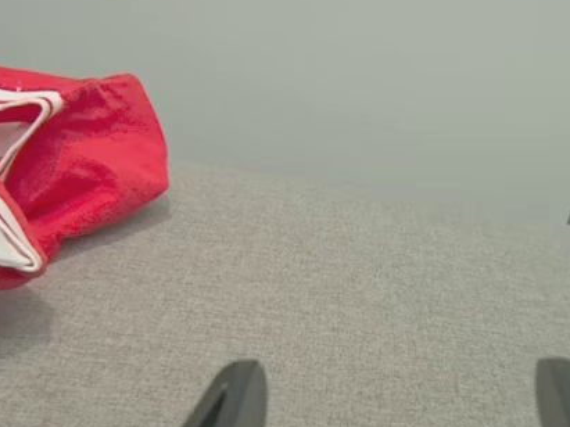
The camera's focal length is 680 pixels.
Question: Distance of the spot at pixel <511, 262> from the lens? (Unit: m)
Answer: Roughly 0.371 m

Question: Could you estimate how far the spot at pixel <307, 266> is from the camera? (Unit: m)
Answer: Roughly 0.338 m

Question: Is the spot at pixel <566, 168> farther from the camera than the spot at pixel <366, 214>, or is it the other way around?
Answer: The spot at pixel <566, 168>

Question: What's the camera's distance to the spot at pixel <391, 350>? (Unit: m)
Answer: Roughly 0.278 m

